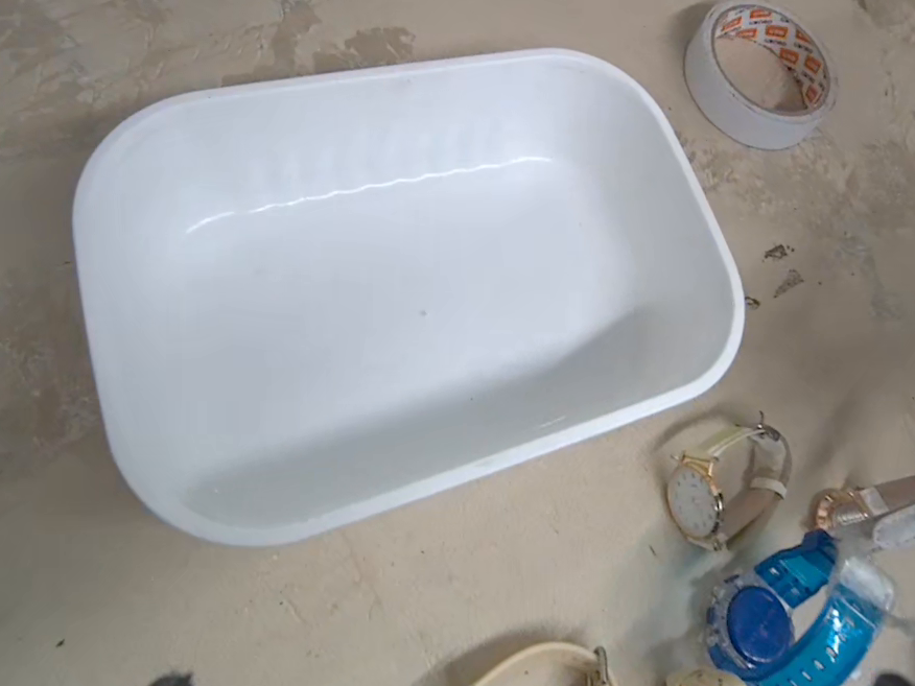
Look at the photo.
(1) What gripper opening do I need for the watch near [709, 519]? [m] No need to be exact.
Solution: Approximately 0.04 metres
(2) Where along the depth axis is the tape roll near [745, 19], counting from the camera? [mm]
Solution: Approximately 435 millimetres
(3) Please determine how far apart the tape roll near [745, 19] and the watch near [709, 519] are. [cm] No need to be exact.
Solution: Approximately 29 centimetres
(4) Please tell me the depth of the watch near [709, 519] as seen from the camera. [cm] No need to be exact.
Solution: Approximately 30 centimetres
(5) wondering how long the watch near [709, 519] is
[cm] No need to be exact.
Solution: Approximately 7 centimetres
